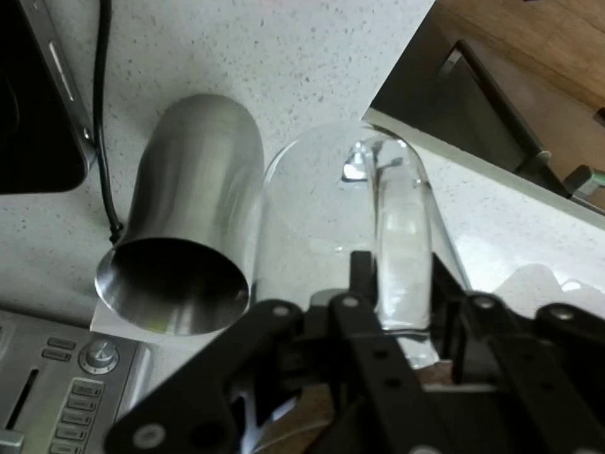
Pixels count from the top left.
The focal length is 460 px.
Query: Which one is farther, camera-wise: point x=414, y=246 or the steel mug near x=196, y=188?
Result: steel mug near x=196, y=188
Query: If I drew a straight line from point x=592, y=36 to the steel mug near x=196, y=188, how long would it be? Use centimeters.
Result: 133.0
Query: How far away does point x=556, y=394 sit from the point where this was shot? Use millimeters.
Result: 84
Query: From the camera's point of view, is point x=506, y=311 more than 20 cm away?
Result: No
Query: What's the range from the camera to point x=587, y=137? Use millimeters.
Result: 927
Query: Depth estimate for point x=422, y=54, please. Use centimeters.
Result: 81.8
